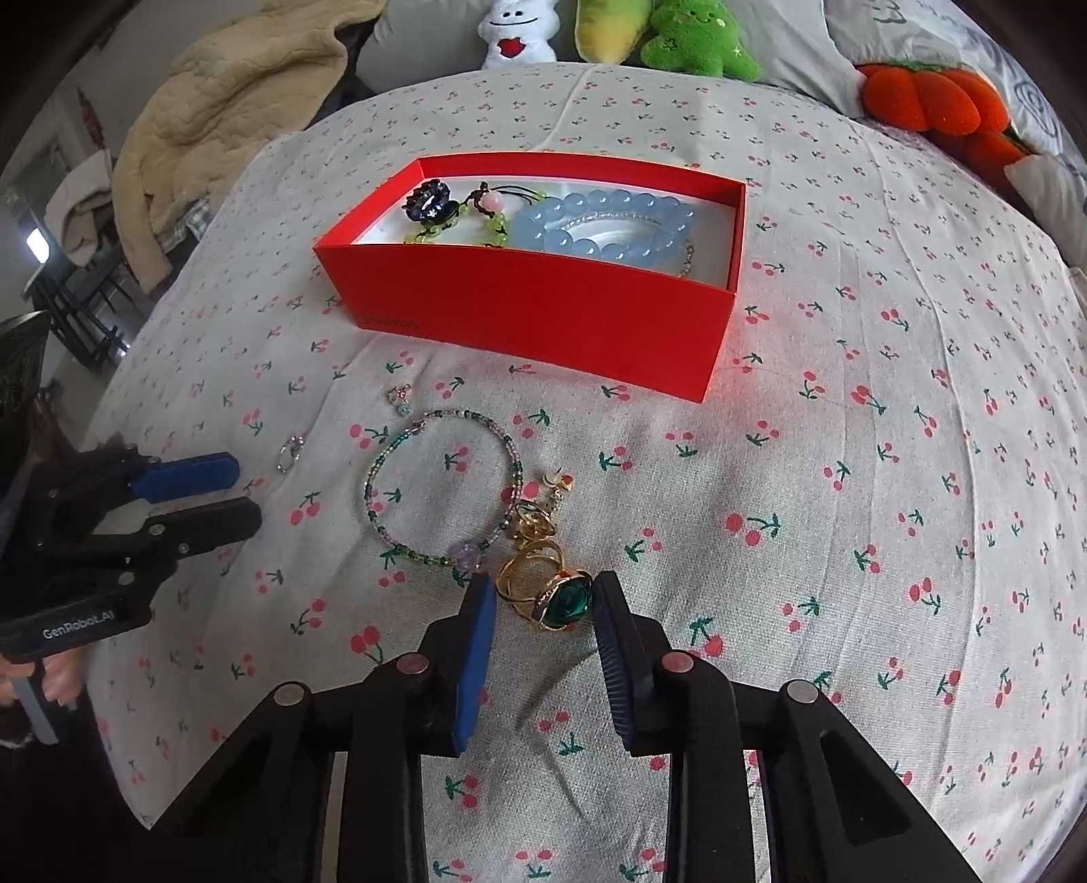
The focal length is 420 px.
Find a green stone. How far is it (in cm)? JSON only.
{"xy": [568, 605], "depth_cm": 11.8}
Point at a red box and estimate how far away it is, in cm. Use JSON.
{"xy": [651, 329], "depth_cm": 13.1}
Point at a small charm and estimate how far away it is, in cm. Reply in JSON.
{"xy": [398, 397], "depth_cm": 17.1}
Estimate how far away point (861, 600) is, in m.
0.11
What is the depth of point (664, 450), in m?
0.14
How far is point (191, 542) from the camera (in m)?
0.12
